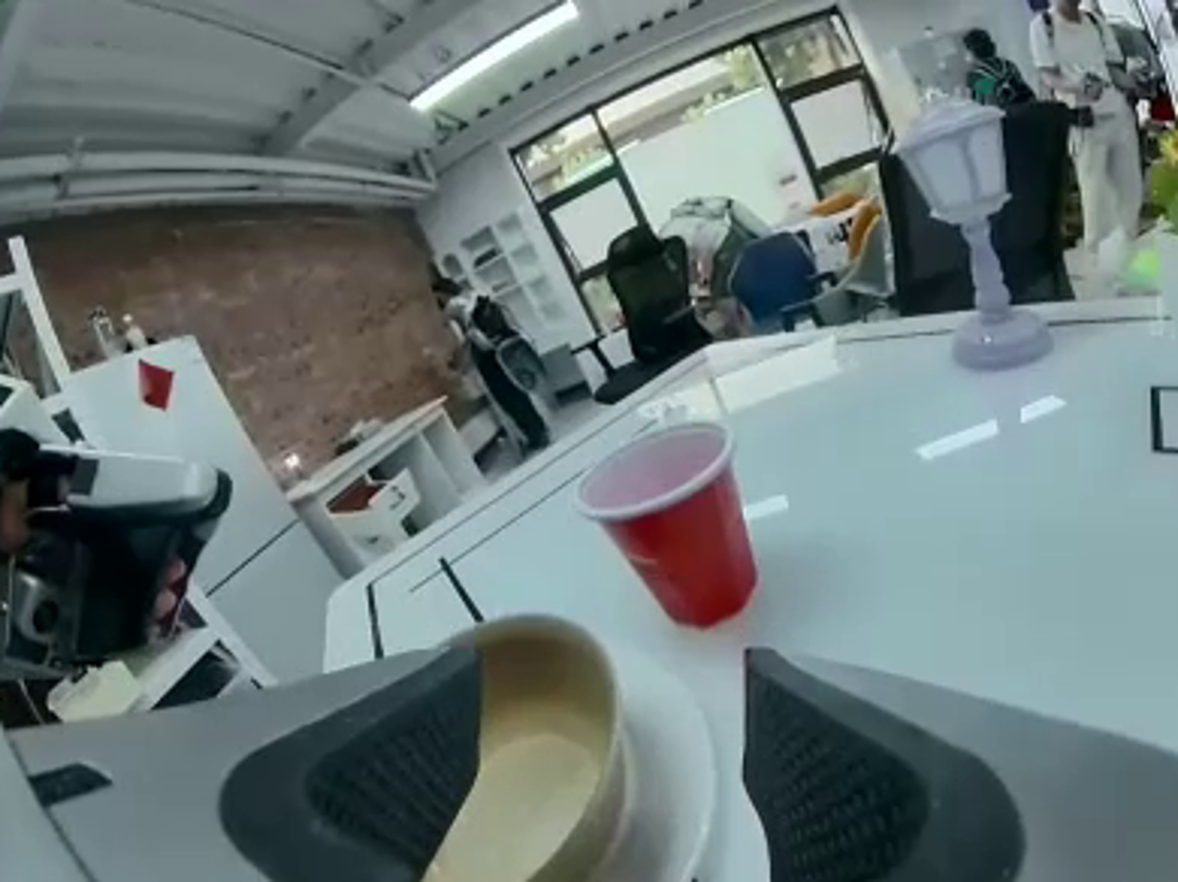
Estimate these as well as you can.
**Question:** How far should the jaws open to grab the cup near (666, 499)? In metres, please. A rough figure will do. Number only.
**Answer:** 0.05

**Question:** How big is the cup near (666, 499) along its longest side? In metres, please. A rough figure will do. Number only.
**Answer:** 0.09

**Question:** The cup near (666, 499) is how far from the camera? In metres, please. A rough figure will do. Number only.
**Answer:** 0.16

